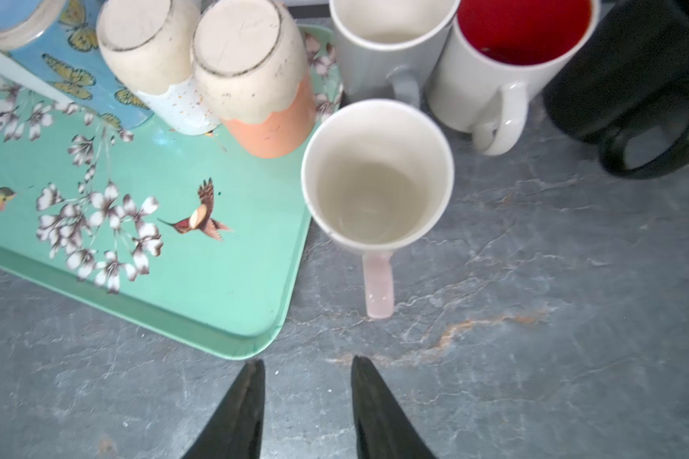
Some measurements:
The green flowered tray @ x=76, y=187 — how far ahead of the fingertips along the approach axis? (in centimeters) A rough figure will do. To be level with the green flowered tray @ x=76, y=187, the gripper must still advance 22 cm.
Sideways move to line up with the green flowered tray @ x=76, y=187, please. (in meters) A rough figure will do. Measured sideways from the fingers, the position of the green flowered tray @ x=76, y=187 is 0.27 m to the left.
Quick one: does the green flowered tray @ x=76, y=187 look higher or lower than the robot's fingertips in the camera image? The green flowered tray @ x=76, y=187 is higher in the camera image.
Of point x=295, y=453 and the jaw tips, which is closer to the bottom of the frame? Point x=295, y=453 is closer to the bottom edge than the jaw tips.
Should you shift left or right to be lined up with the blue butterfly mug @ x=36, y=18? With the gripper as reference, the blue butterfly mug @ x=36, y=18 sits to the left.
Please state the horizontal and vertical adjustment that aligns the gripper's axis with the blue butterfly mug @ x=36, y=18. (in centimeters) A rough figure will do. The alignment correction needed for the blue butterfly mug @ x=36, y=18 in the gripper frame is 20 cm to the left and 12 cm up.
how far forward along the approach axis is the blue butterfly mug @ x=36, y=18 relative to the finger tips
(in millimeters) The approach depth from the fingertips to the blue butterfly mug @ x=36, y=18 is about 174 mm.
